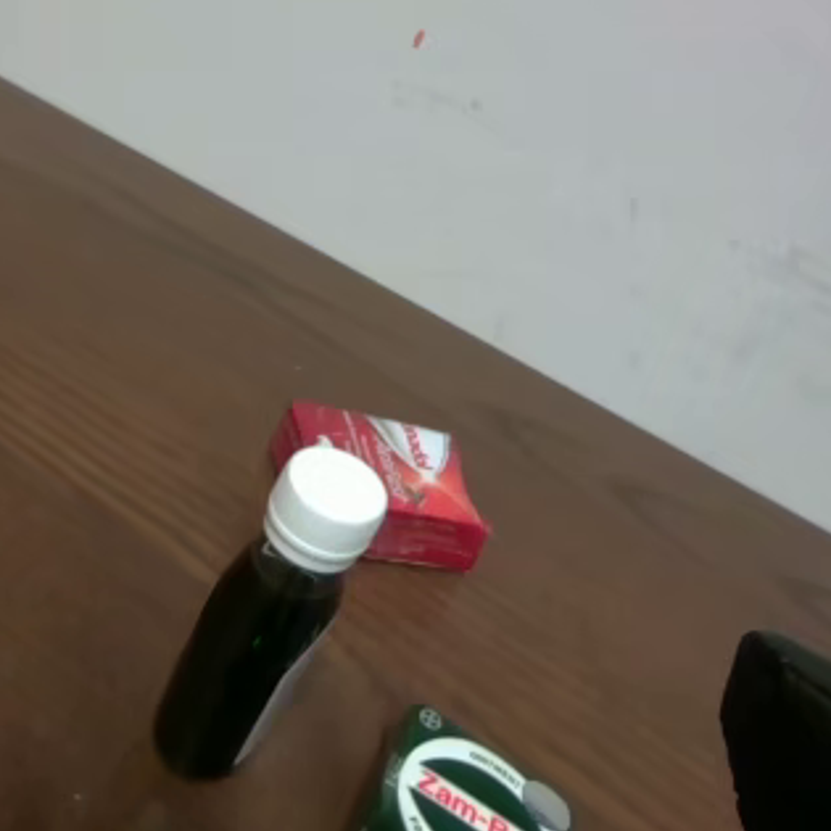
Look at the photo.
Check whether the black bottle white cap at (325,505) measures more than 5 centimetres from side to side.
No
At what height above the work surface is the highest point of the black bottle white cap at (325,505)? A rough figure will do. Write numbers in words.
Eleven centimetres
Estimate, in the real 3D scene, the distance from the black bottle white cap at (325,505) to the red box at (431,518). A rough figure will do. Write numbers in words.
Sixteen centimetres
